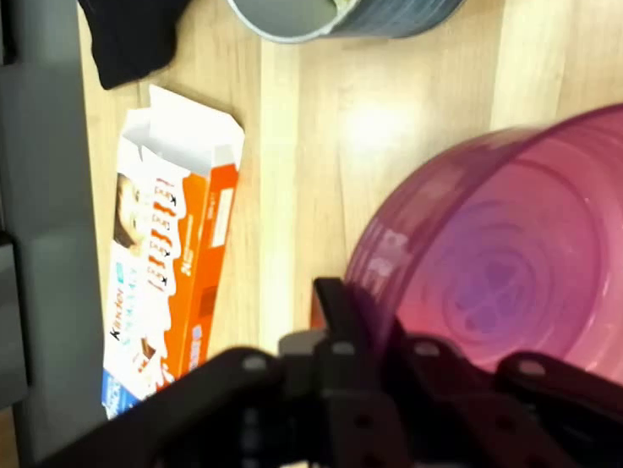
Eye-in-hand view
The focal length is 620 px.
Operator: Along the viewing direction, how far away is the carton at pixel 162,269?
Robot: I'd say 0.424 m.
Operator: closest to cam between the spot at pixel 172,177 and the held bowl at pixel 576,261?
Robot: the held bowl at pixel 576,261
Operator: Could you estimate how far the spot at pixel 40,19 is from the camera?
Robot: Roughly 2.355 m from the viewpoint.
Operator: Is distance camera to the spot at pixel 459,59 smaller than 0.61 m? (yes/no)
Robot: Yes.
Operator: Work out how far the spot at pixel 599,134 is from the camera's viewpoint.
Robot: About 0.175 m from the camera.
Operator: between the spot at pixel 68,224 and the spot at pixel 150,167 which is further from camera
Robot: I'd go with the spot at pixel 68,224.
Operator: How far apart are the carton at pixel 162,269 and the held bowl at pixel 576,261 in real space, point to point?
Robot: Just about 0.289 m.
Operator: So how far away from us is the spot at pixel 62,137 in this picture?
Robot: Roughly 2.448 m.
